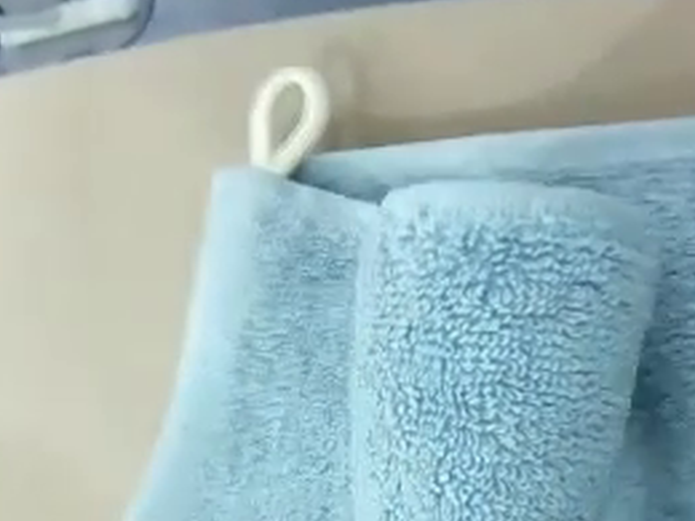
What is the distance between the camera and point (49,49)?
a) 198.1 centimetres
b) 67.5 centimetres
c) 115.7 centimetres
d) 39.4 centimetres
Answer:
a
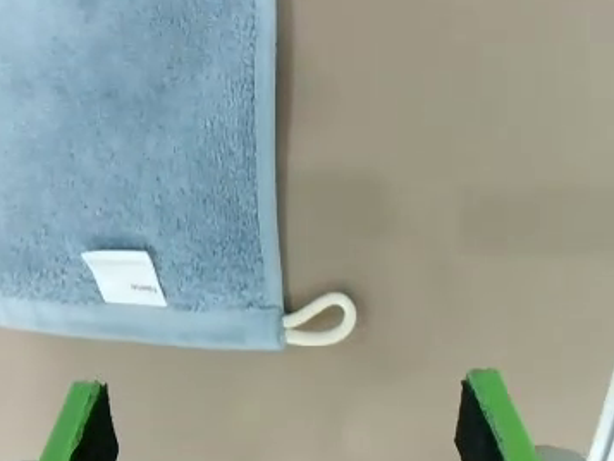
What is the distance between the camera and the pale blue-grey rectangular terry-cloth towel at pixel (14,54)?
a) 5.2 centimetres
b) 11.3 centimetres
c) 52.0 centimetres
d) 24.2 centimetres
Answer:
d
